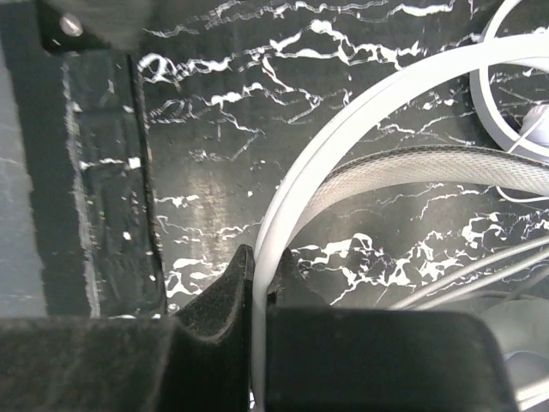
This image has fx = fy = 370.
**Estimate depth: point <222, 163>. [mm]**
378 mm

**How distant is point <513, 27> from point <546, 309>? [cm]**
31.4 cm

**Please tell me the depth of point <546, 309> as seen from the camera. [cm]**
16.7 cm

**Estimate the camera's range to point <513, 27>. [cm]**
35.8 cm

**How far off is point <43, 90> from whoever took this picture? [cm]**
38.1 cm

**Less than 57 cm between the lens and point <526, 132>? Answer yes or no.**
yes

